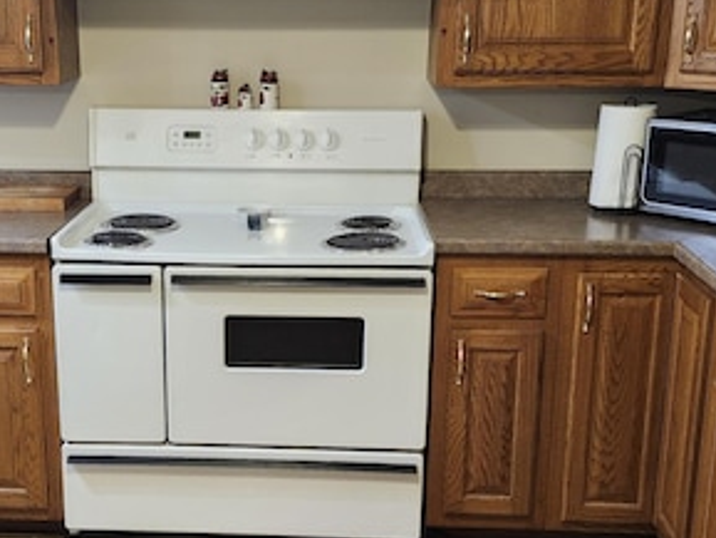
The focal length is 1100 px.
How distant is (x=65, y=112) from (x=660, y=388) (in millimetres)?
1908

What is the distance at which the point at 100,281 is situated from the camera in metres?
2.81

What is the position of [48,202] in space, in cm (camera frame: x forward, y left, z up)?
(313, 90, 19)

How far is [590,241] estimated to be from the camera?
9.35 ft

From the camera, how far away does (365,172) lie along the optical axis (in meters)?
3.32

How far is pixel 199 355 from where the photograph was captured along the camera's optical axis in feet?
9.41

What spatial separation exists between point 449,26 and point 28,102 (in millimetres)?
1302

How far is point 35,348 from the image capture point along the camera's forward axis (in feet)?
9.42

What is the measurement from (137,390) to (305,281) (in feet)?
1.78

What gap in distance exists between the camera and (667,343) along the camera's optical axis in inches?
114

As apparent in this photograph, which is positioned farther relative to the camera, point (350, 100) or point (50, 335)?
point (350, 100)

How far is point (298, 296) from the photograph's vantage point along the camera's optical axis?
2844mm

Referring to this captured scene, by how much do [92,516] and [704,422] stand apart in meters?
1.61

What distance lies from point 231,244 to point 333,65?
29.7 inches

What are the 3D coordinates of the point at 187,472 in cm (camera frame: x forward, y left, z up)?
(295, 47, -55)

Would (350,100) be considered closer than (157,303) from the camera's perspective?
No

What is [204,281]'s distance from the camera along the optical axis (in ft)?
9.28

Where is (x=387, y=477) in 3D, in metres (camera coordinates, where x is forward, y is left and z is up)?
(2.96, -0.08, -0.56)

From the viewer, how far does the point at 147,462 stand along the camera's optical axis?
116 inches

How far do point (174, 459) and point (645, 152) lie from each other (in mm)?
1530
